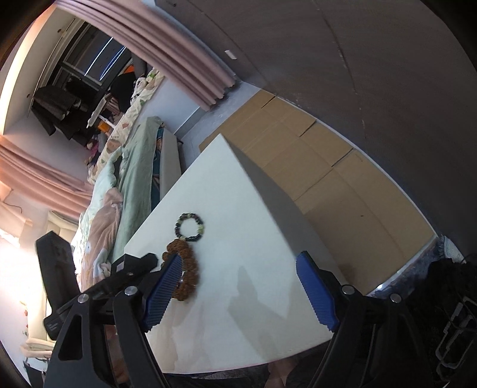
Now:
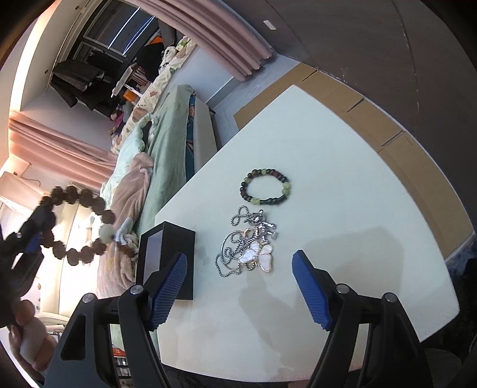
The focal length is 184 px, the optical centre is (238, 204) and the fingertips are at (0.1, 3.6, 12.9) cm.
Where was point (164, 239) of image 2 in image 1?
[125, 269]
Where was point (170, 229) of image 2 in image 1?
[129, 260]
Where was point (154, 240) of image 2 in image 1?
[120, 268]
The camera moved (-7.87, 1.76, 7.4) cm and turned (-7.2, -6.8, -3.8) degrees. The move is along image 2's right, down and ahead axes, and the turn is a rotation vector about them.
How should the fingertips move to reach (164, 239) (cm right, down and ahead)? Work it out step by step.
In image 1: (125, 269)
Lens distortion: too large to triangulate
Depth by eye ~ 25.3 cm
Right of the camera ~ -11.0 cm
Down from the camera ~ 5.2 cm
From the fingertips = (right, down, depth) - fingertips = (-11.0, 5.2, 25.3) - (0.1, 3.6, 12.9) = (-11.1, 1.6, 12.4) cm
Would the fingertips close on that exact spot? no
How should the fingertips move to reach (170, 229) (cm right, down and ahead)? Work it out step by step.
In image 1: (129, 260)
Lens distortion: too large to triangulate
Depth by eye ~ 26.7 cm
Right of the camera ~ -10.5 cm
Down from the camera ~ 3.8 cm
From the fingertips = (right, down, depth) - fingertips = (-10.5, 3.8, 26.7) - (0.1, 3.6, 12.9) = (-10.6, 0.2, 13.8) cm
Would the fingertips close on that exact spot? no
